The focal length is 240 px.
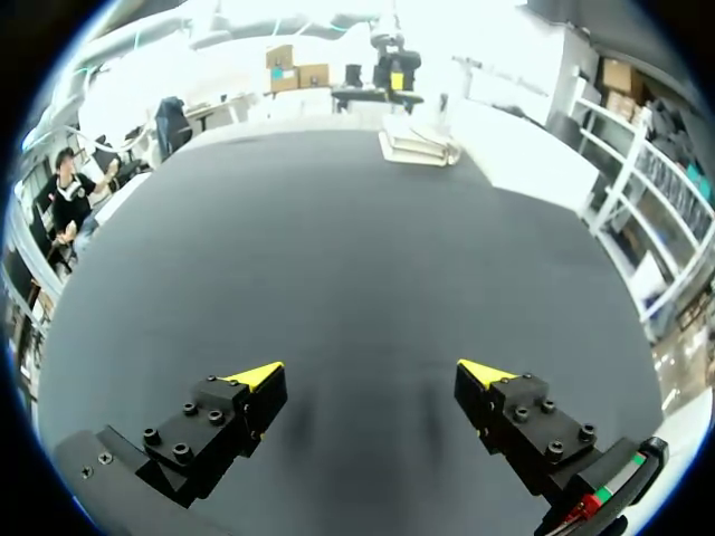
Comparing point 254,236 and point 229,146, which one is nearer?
point 254,236

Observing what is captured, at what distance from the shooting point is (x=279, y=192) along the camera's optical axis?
35.8cm

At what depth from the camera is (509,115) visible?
0.564 m

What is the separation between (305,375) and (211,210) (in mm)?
321

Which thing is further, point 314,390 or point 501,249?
point 501,249

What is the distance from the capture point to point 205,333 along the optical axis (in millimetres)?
197

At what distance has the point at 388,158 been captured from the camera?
46.0cm

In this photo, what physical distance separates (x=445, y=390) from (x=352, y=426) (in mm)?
85

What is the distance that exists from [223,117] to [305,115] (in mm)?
2032

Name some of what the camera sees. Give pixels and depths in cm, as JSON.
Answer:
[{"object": "bag", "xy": [419, 146], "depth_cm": 44.0}]

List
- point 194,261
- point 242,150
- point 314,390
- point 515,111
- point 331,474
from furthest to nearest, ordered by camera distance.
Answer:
point 515,111
point 242,150
point 194,261
point 314,390
point 331,474

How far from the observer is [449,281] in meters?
0.262

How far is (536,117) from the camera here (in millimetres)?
1853

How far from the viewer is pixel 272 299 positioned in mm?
230

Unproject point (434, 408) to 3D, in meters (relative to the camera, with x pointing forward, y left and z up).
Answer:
(0.174, -0.055, -0.110)

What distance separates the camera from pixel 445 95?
1.896 meters

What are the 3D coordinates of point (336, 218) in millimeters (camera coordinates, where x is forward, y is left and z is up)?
(319, 45, 82)

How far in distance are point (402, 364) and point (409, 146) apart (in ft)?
1.411
